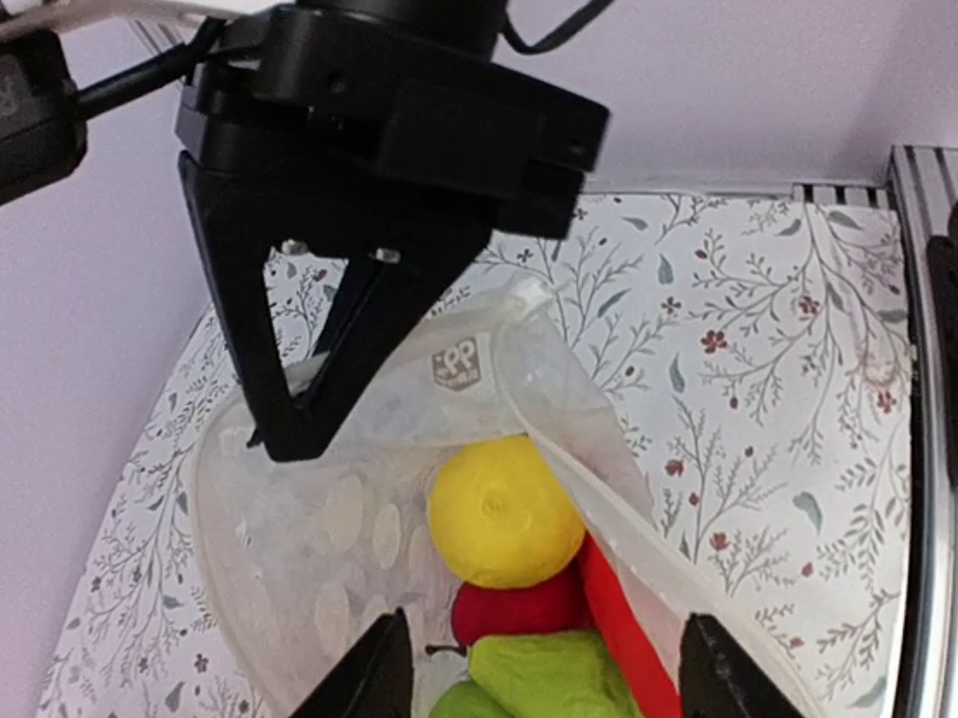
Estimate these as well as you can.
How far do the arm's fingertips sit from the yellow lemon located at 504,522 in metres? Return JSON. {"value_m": 0.161}
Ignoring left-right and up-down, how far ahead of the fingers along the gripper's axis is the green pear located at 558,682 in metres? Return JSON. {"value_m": 0.074}
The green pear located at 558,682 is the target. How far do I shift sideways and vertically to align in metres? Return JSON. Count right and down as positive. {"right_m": 0.005, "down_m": 0.134}
